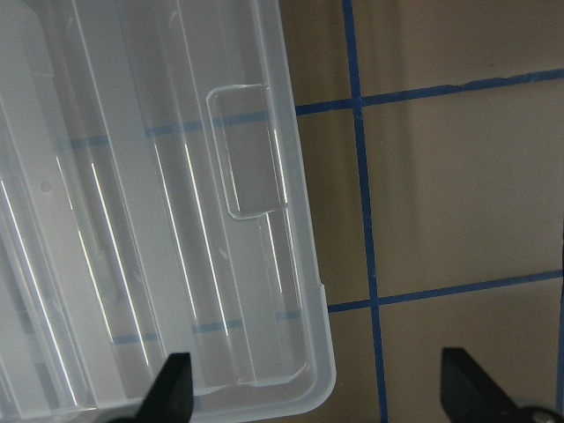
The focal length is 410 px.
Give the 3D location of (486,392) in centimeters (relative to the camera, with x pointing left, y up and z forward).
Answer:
(-5.7, -5.1, 11.5)

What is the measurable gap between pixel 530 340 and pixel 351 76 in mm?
407

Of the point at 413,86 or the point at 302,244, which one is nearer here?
the point at 302,244

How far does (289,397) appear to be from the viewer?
0.318m

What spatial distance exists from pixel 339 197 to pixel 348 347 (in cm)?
19.5

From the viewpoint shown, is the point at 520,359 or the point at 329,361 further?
the point at 520,359

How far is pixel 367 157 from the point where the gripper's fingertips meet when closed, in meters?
0.329

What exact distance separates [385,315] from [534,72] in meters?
0.321

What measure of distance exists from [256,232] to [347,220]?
114 millimetres

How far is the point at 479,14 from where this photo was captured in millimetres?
424

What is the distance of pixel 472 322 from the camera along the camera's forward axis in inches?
20.32

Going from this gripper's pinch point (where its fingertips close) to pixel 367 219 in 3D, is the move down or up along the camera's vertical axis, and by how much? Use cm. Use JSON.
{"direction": "up", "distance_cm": 4.8}

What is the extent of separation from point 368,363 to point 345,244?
0.165 metres

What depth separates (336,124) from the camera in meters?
0.446

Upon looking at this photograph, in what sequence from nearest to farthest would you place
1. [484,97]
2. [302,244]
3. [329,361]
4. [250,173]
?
[302,244], [329,361], [250,173], [484,97]

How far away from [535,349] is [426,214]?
245 millimetres

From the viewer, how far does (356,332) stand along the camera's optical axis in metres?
0.512

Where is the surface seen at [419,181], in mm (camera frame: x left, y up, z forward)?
(-154, 34, 466)

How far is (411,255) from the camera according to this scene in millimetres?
489

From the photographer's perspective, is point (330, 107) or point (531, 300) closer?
point (330, 107)

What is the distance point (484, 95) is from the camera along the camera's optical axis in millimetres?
445

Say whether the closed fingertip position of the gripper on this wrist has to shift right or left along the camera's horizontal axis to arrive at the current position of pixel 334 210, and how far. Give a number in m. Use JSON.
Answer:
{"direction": "right", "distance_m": 0.046}

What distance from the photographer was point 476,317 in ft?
1.688

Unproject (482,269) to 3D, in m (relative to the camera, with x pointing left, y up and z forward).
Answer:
(-0.241, -0.070, 0.498)

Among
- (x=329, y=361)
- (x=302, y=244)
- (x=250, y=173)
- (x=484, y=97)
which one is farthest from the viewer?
(x=484, y=97)

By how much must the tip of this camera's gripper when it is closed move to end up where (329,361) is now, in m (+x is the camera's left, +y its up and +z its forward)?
(-0.021, -0.052, 0.140)

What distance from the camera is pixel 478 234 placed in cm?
48.6
